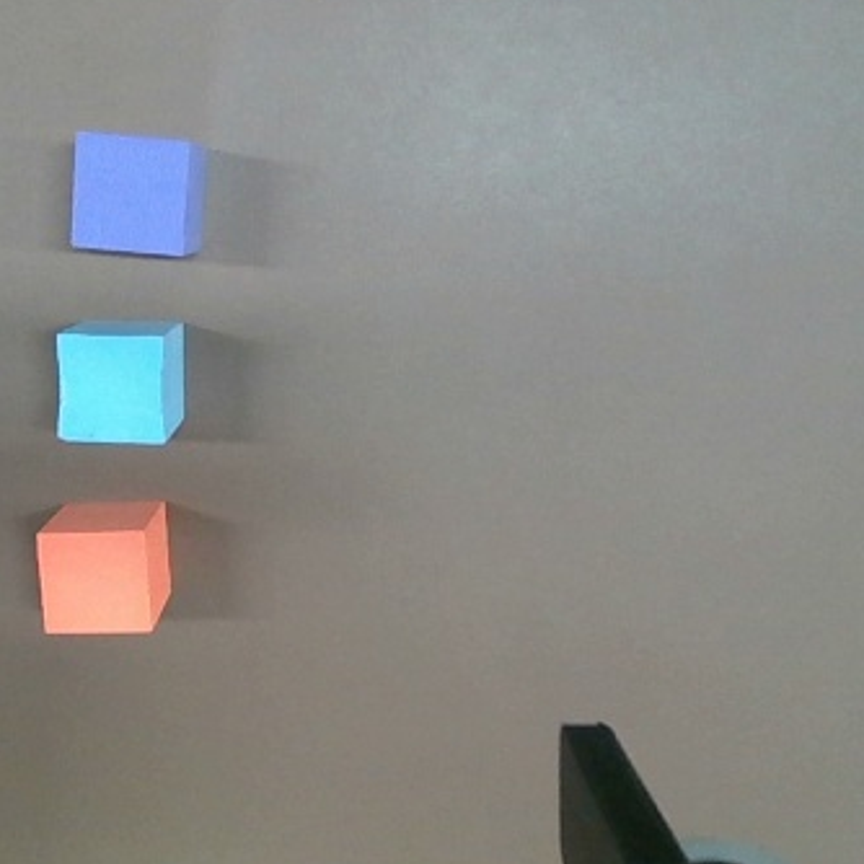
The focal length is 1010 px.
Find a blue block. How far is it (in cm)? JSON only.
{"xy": [122, 368], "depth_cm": 54.0}
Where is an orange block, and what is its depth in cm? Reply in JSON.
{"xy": [104, 554], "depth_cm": 56.2}
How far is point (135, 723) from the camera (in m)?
0.644
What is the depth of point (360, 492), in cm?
61.1
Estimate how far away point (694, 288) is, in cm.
58.3
